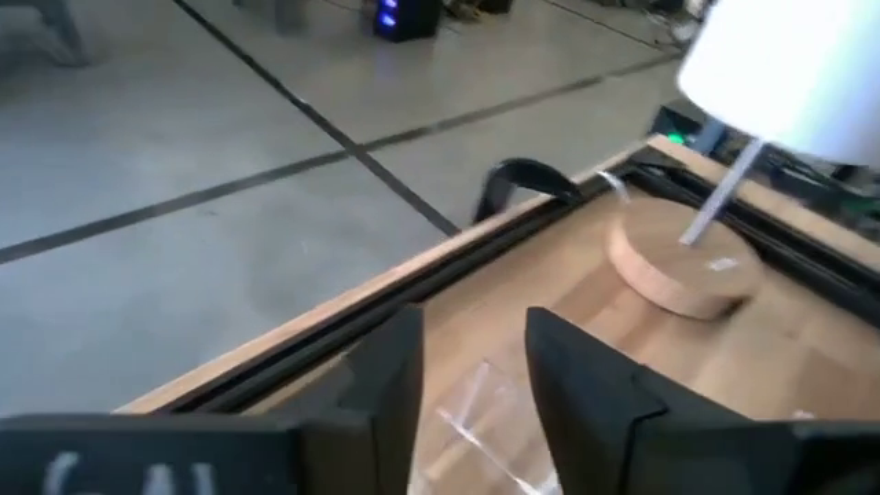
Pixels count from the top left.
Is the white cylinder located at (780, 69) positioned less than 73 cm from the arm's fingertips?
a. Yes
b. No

a. Yes

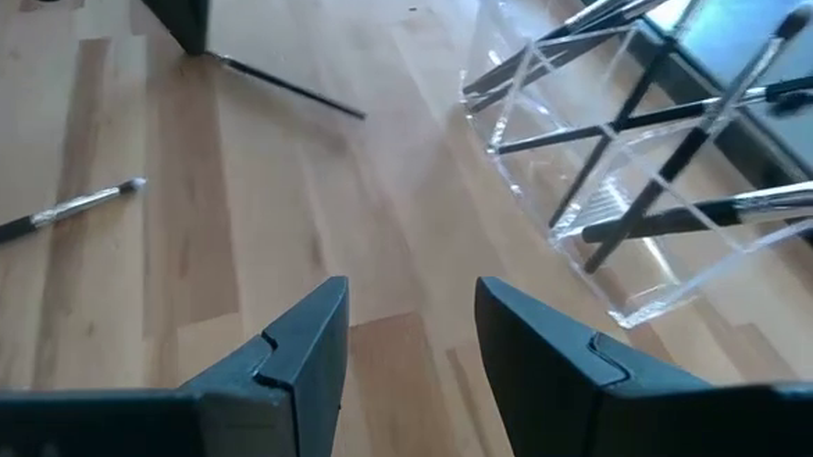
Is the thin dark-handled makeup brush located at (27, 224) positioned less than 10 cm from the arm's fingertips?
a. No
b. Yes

a. No

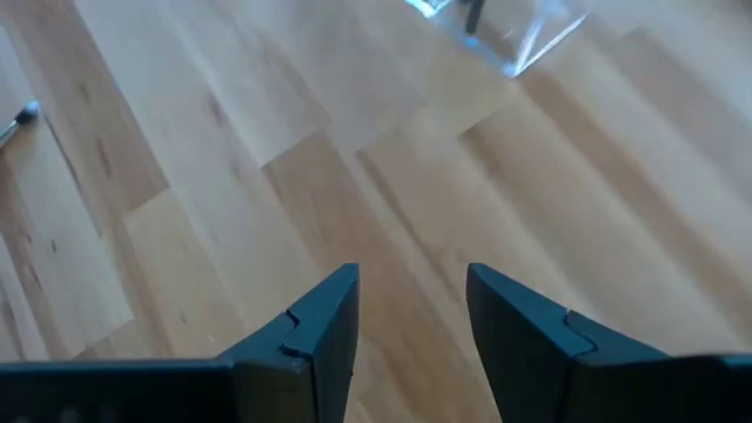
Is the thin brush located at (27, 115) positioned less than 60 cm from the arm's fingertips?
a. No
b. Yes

b. Yes

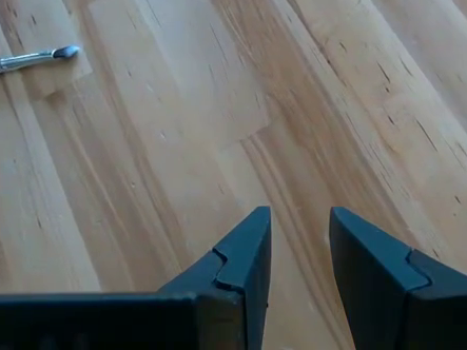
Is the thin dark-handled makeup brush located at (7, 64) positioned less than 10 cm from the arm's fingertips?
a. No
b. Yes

a. No

